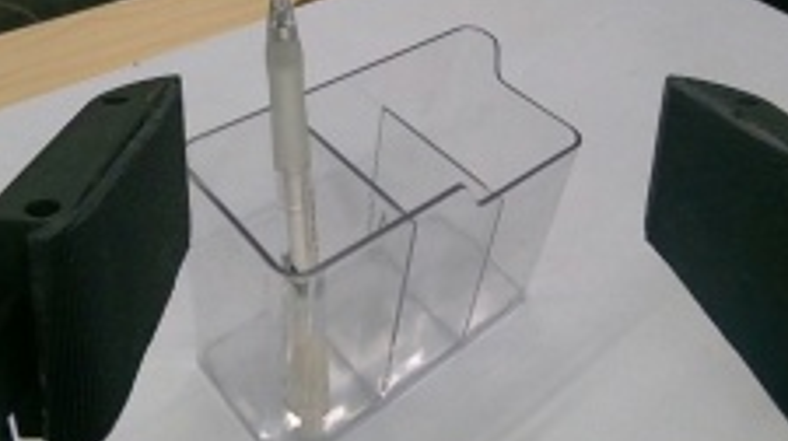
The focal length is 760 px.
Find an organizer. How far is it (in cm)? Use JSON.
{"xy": [439, 155], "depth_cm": 26.6}
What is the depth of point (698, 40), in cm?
49.1
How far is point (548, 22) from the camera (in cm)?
49.0
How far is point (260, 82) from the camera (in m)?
0.417
